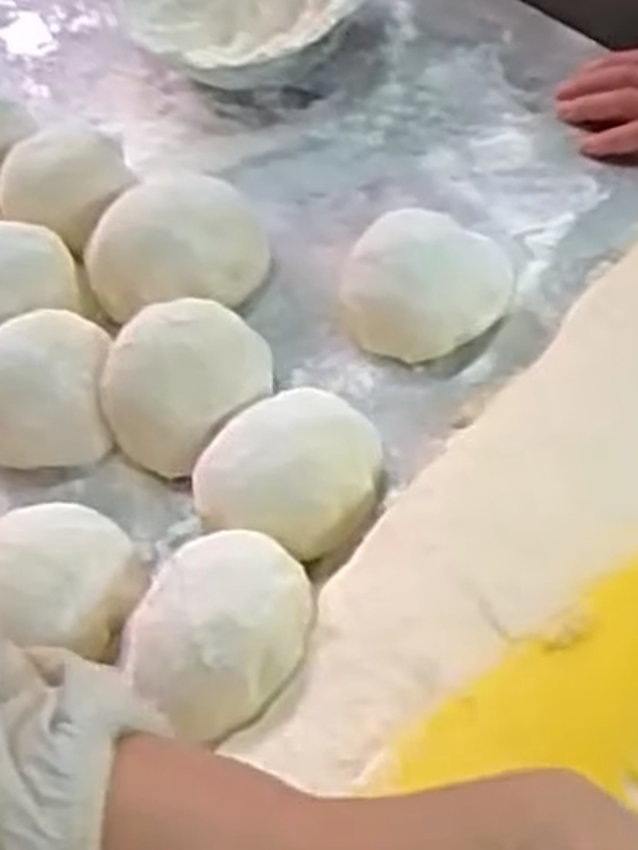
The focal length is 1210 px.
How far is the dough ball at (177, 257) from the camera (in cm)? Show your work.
Opposite edges: (84, 252), (271, 252)
Physical span ≈ 11.4 cm
Apparent span = 271 - 84 = 187 px
Distance from the camera = focal length · physical span / apparent span = 1210 · 11.4 / 187 = 73.8 cm
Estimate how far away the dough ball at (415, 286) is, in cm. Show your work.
Opposite edges: (337, 286), (513, 286)
Physical span ≈ 10.5 cm
Apparent span = 513 - 337 = 176 px
Distance from the camera = focal length · physical span / apparent span = 1210 · 10.5 / 176 = 72.2 cm
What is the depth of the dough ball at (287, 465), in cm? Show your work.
Opposite edges: (191, 474), (382, 474)
Physical span ≈ 10.0 cm
Apparent span = 382 - 191 = 191 px
Distance from the camera = focal length · physical span / apparent span = 1210 · 10.0 / 191 = 63.4 cm
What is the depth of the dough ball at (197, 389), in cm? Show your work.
Opposite edges: (240, 316), (114, 442)
Physical span ≈ 9.9 cm
Apparent span = √((240 - 114)² + (442 - 316)²) = 178 px
Distance from the camera = focal length · physical span / apparent span = 1210 · 9.9 / 178 = 67.3 cm
